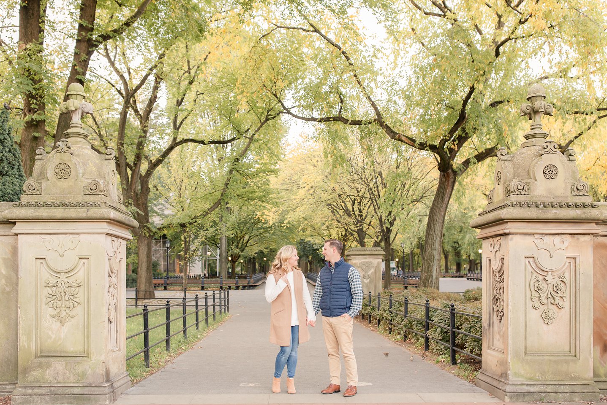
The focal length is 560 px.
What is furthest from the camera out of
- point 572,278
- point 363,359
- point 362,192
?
point 362,192

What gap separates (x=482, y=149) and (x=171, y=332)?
11950 millimetres

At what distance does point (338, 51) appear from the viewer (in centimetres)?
1760

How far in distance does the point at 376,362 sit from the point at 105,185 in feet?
19.2

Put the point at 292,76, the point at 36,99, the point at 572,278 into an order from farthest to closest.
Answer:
the point at 292,76 → the point at 36,99 → the point at 572,278

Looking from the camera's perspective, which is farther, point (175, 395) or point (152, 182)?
point (152, 182)

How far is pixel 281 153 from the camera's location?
31.0 m

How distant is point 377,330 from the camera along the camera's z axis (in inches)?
628

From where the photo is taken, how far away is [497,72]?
54.0 ft

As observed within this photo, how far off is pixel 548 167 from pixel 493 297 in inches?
73.9

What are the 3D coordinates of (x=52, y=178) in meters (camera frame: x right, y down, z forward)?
(-3.22, -0.31, 7.08)

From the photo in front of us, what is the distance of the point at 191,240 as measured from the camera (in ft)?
143

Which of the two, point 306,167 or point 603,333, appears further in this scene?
point 306,167

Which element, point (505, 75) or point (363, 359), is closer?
point (363, 359)

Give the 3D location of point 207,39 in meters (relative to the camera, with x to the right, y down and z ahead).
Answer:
(-3.58, -6.12, 20.75)

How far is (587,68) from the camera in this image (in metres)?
16.7

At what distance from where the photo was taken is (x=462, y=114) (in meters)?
17.4

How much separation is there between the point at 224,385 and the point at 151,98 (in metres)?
19.2

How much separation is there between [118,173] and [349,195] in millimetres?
12197

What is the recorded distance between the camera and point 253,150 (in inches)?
1043

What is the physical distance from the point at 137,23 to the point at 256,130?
7.78 m

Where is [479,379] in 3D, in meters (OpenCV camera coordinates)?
(2.46, 2.48, 7.78)

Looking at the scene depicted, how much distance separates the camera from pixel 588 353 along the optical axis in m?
7.06
